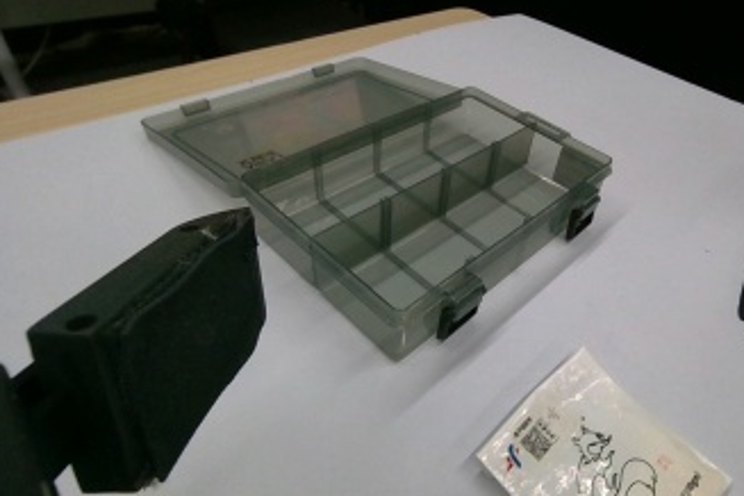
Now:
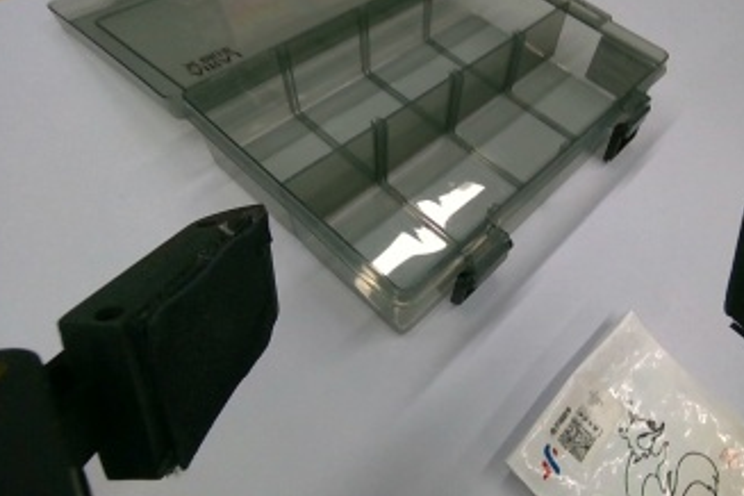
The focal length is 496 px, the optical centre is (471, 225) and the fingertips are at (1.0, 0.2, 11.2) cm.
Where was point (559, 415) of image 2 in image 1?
[521, 423]
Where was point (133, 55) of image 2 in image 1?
[200, 155]
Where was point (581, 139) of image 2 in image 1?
[538, 217]
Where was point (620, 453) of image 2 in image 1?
[572, 457]
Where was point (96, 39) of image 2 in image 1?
[175, 143]
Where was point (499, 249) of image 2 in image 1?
[475, 291]
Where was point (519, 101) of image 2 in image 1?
[498, 196]
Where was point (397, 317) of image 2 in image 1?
[392, 341]
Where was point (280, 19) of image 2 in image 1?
[313, 133]
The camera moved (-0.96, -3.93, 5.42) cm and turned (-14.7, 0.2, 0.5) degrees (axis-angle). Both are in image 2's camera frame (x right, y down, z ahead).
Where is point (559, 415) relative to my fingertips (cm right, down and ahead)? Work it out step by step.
Match in image 1: (521, 423)
Lens distortion: small
Without the rotation = (521, 423) rotated by (14.7, -0.2, -0.5) degrees = (517, 286)
Parallax in y = 286 - 415 = -129 px
Pixels from centre = 286 - 225 = 61 px
Depth = (focal length * move down - pixels from centre * move ahead) / parallax = (496 * (-3.93) - 61 * 5.42) / (-129) = (-1949.28 - 330.62) / (-129) = -2279.9 / (-129) = 17.7 cm
Right of the camera = (x - centre x) * depth / focal length = (559 - 471) * 17.7 / 496 = 3.1 cm
Down from the camera = (y - centre y) * depth / focal length = (415 - 225) * 17.7 / 496 = 6.8 cm
Offset = (right, down, depth) - fingertips = (3.1, 6.8, 17.7) - (1.0, 0.2, 11.2) = (2.1, 6.6, 6.5) cm
Between the fingers? no
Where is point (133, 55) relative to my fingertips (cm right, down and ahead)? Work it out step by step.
Match in image 1: (200, 155)
Lens distortion: small
Without the rotation = (200, 155) rotated by (14.7, -0.2, -0.5) degrees = (177, 20)
Parallax in x = 177 - 133 = 44 px
Pixels from centre = 177 - 471 = -294 px
Depth = (focal length * move right - pixels from centre * move ahead) / parallax = (496 * (-0.96) - (-294) * 5.42) / 44 = (-476.16 - (-1593.48)) / 44 = 1117.32 / 44 = 25.4 cm
Right of the camera ≈ -17.5 cm
Down from the camera ≈ -8.9 cm
Offset = (right, down, depth) - fingertips = (-17.5, -8.9, 25.4) - (1.0, 0.2, 11.2) = (-18.5, -9.1, 14.2) cm
Between the fingers? no
